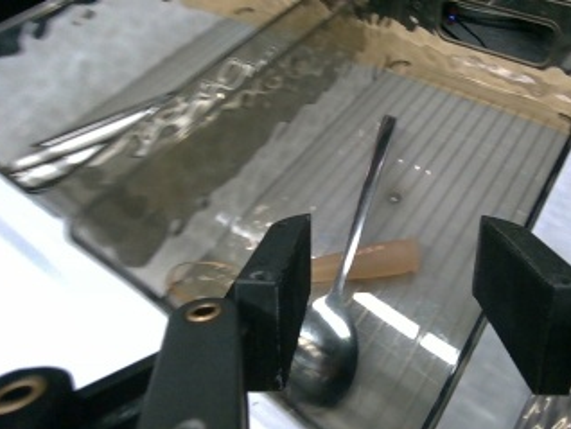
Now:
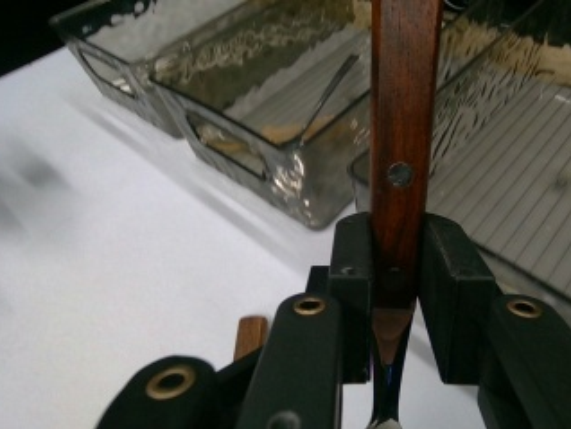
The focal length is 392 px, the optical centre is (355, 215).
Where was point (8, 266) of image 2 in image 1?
out of view
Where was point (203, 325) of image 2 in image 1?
out of view
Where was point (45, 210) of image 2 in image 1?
out of view
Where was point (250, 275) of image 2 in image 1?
out of view
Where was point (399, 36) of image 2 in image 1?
moved
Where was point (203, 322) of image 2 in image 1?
out of view
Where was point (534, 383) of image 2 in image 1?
on the gripper
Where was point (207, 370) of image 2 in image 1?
on the gripper
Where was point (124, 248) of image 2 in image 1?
out of view
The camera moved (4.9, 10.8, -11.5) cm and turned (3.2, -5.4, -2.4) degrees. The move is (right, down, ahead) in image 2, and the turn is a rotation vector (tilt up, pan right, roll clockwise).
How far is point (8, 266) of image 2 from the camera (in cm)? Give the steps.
In image 1: out of view, so can't triangulate
Depth by eye ≈ 28.3 cm
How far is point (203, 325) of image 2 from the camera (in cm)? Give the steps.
In image 1: out of view, so can't triangulate
Depth by eye ≈ 23.4 cm
